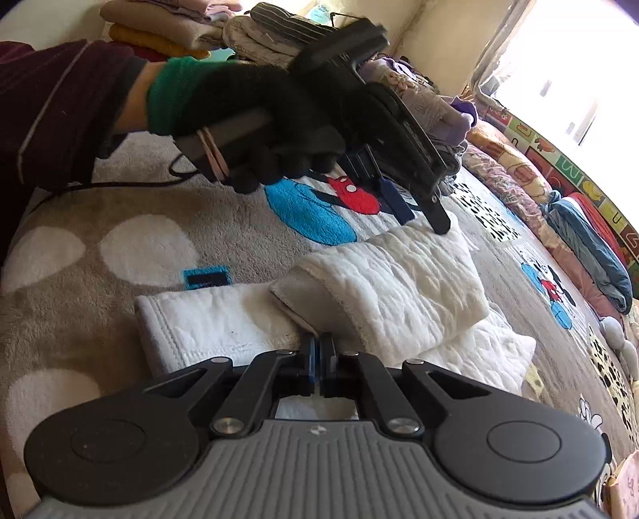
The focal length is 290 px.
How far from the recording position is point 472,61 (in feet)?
4.455

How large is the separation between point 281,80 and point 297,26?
35.1 centimetres

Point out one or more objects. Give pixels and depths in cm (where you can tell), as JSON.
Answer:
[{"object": "blanket", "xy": [119, 208], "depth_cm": 19.6}, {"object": "white quilted garment", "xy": [399, 288]}]

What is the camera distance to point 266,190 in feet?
0.950

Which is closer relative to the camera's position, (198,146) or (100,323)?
(100,323)

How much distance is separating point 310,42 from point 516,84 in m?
1.585

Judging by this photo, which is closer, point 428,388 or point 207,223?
point 428,388

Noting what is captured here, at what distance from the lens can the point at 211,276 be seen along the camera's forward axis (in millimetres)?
192

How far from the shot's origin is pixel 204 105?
17.0 cm

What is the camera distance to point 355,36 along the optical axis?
16.7 cm

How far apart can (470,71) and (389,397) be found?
2079mm

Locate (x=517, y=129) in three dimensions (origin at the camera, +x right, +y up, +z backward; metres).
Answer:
(1.127, 0.781, -1.233)

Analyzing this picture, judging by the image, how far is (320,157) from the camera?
198 millimetres

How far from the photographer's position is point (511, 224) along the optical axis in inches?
30.24

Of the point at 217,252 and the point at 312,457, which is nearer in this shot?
the point at 312,457

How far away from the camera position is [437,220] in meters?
0.215

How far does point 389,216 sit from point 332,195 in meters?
0.082

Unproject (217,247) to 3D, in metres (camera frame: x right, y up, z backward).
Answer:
(-0.073, 0.016, -0.211)
